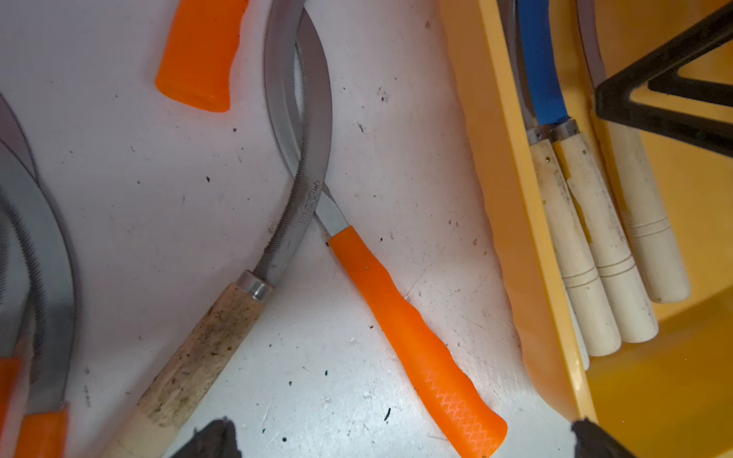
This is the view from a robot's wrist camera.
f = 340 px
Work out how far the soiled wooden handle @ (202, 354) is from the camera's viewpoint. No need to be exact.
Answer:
Maybe 6 in.
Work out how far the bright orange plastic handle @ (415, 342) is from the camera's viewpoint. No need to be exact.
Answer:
Maybe 7 in.
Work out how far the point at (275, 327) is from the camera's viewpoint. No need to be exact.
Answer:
Maybe 7 in.
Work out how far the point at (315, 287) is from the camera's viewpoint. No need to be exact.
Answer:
Maybe 8 in.
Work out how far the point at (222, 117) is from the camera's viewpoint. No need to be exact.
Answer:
Maybe 8 in.
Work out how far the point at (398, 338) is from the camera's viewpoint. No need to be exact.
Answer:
Maybe 7 in.
